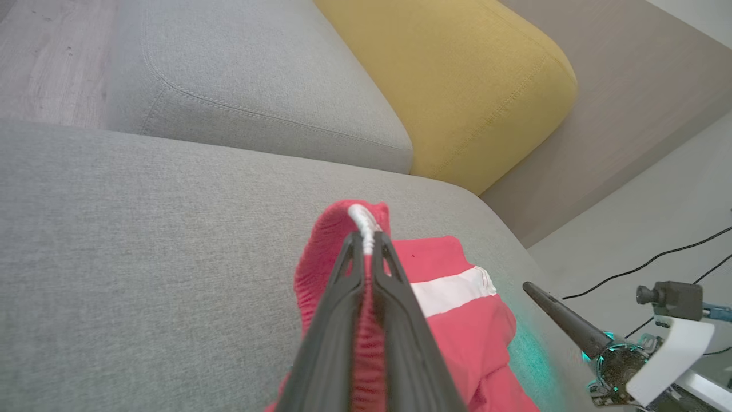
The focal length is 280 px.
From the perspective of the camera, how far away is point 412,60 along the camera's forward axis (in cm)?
74.8

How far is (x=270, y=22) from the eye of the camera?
555mm

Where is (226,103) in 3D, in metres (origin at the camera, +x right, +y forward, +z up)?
(-0.192, 0.379, 0.159)

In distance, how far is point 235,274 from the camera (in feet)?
0.61

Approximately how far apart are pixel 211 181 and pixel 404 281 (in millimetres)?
213

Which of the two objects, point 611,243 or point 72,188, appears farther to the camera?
point 611,243

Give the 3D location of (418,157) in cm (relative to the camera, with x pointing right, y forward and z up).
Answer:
(13.6, 72.7, 16.0)

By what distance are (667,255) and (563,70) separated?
2.130ft

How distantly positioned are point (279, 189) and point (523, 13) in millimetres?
1006

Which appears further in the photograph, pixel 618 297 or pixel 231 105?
pixel 618 297

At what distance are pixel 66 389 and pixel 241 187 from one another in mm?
170

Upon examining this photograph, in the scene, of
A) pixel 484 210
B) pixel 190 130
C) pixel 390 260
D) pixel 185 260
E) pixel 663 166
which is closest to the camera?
pixel 390 260

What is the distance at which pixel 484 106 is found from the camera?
612 mm

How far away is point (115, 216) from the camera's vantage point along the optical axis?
169 millimetres

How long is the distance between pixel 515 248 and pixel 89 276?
0.57 meters

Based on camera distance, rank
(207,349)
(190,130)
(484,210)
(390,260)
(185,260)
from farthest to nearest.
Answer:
(484,210), (190,130), (185,260), (207,349), (390,260)

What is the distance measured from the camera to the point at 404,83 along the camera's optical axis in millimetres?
764

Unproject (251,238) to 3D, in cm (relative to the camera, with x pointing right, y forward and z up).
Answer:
(-8.6, 21.0, -1.5)

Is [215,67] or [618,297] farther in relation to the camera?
[618,297]

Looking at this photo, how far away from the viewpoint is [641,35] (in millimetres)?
627

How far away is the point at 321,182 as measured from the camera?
0.32 metres

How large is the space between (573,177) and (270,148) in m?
0.77

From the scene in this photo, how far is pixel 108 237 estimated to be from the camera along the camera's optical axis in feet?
0.52
